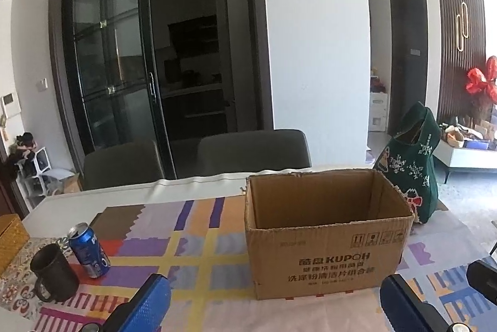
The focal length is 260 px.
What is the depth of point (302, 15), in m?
1.14
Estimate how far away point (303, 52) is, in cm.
125.8
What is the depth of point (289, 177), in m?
0.44
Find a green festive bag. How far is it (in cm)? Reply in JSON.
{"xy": [406, 159], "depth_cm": 47.7}
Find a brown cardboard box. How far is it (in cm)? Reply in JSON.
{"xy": [320, 233], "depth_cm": 31.6}
